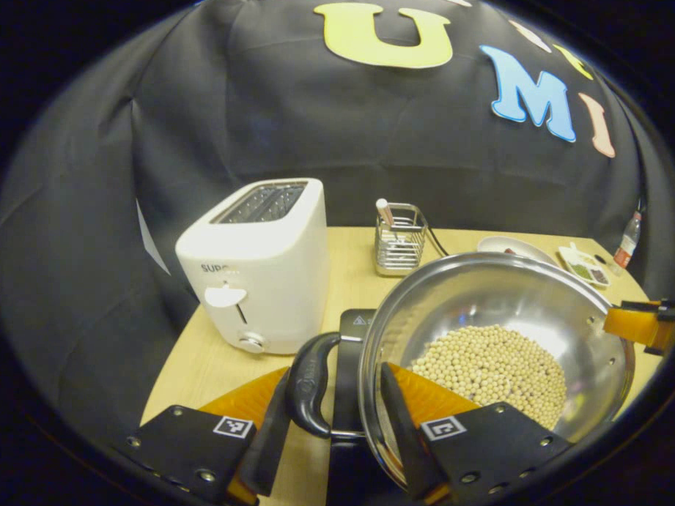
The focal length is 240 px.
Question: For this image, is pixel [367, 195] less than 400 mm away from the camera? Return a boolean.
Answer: false

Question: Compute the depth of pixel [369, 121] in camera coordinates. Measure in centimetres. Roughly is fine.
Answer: 43 cm

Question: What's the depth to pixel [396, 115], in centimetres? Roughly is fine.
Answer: 42 cm

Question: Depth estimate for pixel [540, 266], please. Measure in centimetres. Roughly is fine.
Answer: 20 cm

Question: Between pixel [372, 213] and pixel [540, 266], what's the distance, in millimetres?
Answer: 427 mm

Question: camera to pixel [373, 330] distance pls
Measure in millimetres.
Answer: 151 mm

